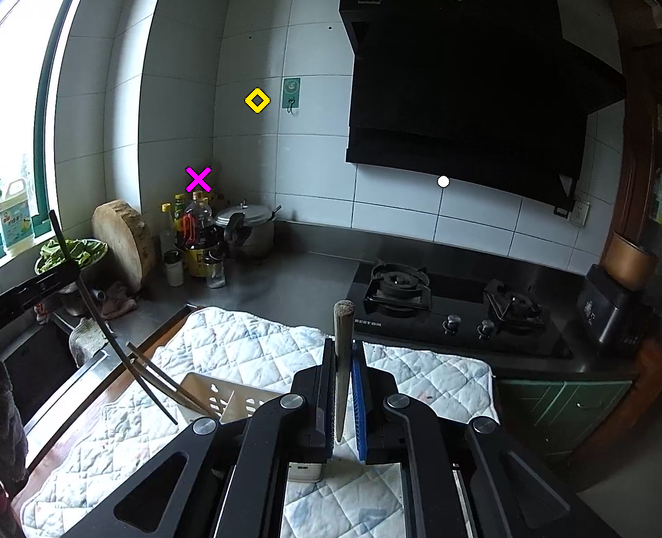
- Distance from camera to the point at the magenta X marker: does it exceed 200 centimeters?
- no
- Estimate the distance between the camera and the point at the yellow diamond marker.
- 99.4 centimeters
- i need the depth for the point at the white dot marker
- 95.7 centimeters
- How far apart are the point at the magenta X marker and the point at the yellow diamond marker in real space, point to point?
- 41.2 centimeters
